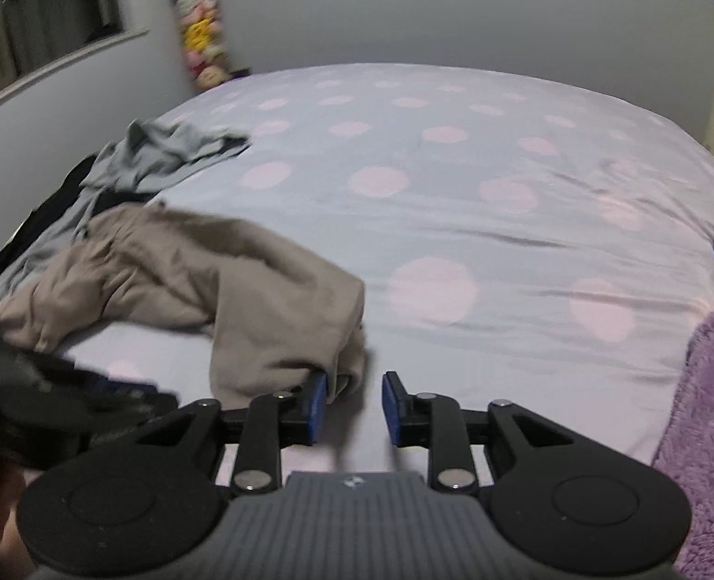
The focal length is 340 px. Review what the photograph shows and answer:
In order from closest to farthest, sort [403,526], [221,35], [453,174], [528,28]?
[403,526] → [453,174] → [528,28] → [221,35]

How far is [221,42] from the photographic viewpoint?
162.9cm

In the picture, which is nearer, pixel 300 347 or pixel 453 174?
pixel 300 347

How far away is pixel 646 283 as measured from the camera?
0.832 feet

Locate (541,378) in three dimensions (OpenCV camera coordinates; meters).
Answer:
(0.127, 0.061, 0.209)

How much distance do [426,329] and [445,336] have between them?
1.5cm

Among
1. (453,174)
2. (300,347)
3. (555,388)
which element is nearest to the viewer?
(300,347)

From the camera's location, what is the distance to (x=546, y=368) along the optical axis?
21.4cm

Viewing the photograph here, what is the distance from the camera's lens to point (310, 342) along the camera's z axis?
159mm

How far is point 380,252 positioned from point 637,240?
0.30 metres

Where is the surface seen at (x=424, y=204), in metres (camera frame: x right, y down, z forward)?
(0.071, -0.091, 0.357)

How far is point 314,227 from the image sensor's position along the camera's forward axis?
0.34m

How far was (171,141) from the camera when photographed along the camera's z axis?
1.579ft

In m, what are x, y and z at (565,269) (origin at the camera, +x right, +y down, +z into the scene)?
(0.192, -0.020, 0.277)

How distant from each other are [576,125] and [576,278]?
0.48 metres

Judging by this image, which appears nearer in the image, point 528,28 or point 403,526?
point 403,526

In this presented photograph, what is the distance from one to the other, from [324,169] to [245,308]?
301mm

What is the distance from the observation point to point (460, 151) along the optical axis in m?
0.45

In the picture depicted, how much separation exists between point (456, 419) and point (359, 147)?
0.46 m

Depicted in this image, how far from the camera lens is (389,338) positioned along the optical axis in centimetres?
24.6

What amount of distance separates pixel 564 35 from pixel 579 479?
2.00 meters

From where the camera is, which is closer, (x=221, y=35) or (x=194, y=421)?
(x=194, y=421)

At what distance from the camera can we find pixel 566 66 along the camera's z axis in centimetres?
125.9
